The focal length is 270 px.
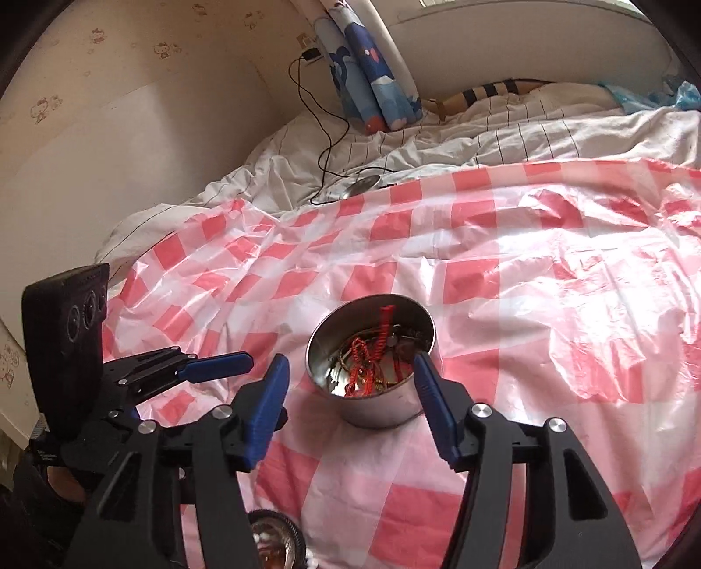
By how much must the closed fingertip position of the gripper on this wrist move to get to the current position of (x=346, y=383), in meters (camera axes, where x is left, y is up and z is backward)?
(0.006, -0.035, -0.077)

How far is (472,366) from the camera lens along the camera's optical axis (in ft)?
0.60

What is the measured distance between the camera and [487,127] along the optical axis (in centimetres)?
49.7

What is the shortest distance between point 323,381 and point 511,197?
1.012ft

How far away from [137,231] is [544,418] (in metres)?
0.62

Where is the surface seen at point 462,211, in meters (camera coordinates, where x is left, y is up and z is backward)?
(-0.139, 0.104, -0.310)

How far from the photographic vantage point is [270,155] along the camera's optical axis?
665 mm

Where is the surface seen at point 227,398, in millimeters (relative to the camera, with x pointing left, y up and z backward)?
(151, -126, -283)

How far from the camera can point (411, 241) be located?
12.63 inches

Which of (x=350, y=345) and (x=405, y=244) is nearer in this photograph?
(x=350, y=345)

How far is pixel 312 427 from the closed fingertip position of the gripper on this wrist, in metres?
0.10

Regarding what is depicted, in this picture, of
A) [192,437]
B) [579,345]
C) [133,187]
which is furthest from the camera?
[133,187]

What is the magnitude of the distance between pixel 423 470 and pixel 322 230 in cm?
41.3

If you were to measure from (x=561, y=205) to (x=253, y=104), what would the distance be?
1.13 meters

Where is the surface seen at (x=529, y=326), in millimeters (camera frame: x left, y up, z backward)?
(-133, -25, -171)

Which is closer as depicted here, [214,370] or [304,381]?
[214,370]

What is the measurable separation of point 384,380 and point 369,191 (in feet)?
1.34

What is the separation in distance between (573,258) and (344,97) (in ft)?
2.87

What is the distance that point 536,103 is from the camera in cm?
44.1

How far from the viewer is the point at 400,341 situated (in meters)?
0.22

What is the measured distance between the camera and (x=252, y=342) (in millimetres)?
300

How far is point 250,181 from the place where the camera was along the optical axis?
0.62 m

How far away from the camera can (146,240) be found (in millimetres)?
388

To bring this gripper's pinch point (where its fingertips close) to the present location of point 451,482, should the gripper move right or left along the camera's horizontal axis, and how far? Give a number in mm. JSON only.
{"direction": "right", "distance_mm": 58}

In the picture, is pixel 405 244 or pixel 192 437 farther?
pixel 405 244

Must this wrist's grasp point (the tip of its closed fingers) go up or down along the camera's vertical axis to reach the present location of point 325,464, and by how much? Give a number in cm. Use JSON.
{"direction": "down", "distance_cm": 8.6}

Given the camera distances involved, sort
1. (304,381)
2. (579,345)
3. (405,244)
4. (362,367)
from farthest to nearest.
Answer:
1. (405,244)
2. (304,381)
3. (362,367)
4. (579,345)
